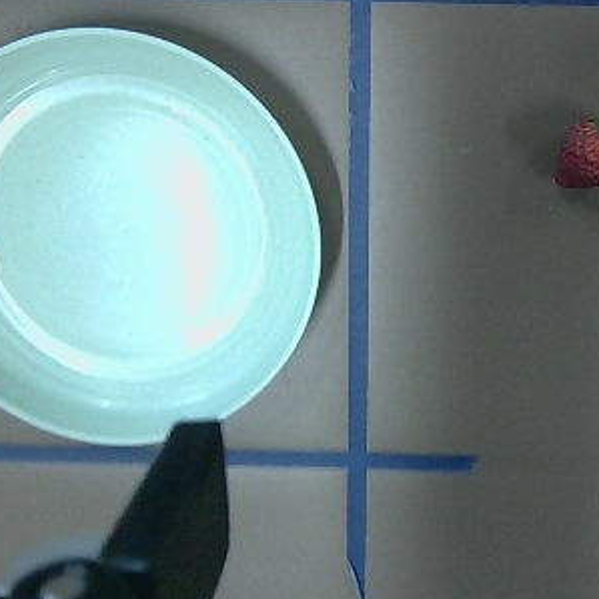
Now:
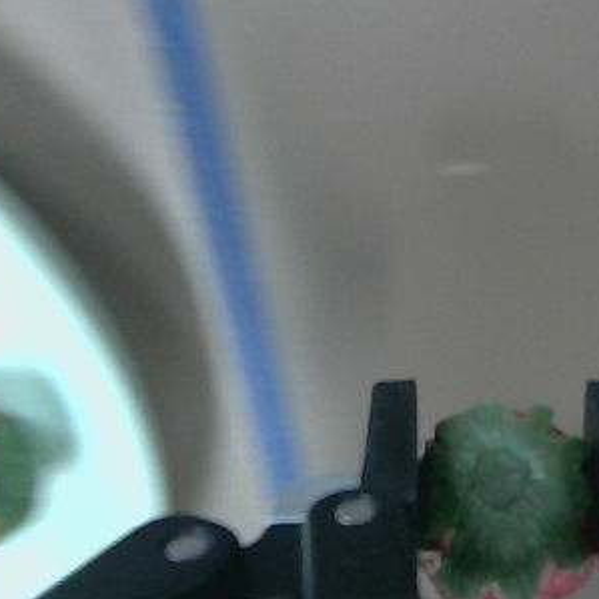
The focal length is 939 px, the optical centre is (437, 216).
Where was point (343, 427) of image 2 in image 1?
[420, 271]
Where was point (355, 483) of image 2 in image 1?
on the gripper
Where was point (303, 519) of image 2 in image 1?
on the gripper
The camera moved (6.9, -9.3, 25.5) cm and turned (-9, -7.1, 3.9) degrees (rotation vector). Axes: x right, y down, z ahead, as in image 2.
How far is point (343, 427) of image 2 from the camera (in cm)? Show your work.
In image 1: (420, 271)
Lens distortion: small
Without the rotation = (420, 271) rotated by (9, 7.1, -3.9) degrees = (536, 120)
Parallax in y = 120 - 427 = -307 px
Pixels from centre = 120 - 216 = -96 px
Depth = (focal length * move down - pixels from centre * move ahead) / parallax = (939 * (-9.3) - (-96) * 25.5) / (-307) = (-8732.7 - (-2448)) / (-307) = -6284.7 / (-307) = 20.5 cm
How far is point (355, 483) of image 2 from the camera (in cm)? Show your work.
In image 1: it moves with the camera, so can't triangulate
Estimated depth: about 12.1 cm
